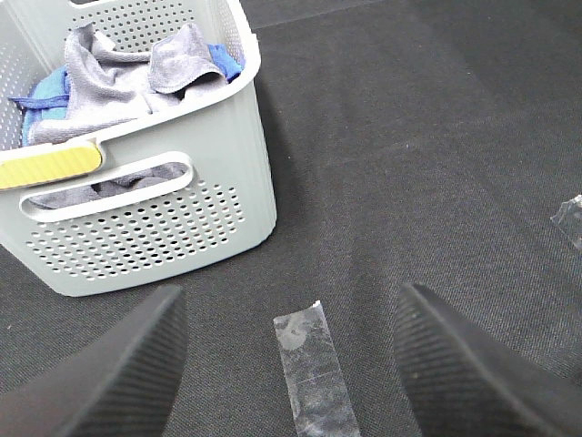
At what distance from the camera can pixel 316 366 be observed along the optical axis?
1.187 feet

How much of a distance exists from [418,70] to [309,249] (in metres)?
0.316

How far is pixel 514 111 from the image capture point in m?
0.527

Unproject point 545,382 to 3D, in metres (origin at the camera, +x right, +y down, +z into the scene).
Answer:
(0.042, 0.030, 0.074)

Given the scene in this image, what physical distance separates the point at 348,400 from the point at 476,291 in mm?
143

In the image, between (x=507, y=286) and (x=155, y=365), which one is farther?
(x=507, y=286)

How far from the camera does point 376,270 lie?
412 mm

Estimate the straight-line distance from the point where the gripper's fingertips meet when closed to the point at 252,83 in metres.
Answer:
0.237

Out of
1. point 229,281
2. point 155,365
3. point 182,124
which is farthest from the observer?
point 229,281

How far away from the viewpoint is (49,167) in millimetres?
290

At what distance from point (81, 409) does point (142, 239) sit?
32.4 centimetres

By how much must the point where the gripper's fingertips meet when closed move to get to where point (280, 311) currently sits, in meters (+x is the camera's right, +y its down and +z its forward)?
(-0.007, 0.068, 0.275)

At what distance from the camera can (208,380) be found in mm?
365

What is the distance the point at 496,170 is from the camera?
472 millimetres

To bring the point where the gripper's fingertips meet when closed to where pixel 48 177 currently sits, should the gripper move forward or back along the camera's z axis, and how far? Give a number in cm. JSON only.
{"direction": "forward", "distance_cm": 17.5}

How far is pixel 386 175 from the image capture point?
486mm

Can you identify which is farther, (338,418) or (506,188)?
(506,188)

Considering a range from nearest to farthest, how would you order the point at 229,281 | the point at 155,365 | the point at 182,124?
the point at 155,365, the point at 182,124, the point at 229,281

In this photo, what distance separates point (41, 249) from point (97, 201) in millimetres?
73

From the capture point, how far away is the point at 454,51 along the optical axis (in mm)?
620

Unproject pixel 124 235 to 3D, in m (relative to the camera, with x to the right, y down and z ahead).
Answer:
(-0.134, 0.030, 0.366)

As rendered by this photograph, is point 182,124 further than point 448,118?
No

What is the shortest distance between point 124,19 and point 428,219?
0.455 meters

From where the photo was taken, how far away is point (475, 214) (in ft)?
1.439

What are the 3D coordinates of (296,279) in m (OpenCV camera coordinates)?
(0.006, 0.075, 0.416)

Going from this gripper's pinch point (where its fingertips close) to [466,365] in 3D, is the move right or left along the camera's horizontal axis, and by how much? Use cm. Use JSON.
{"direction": "right", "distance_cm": 3.2}

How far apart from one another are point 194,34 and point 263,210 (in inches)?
9.18
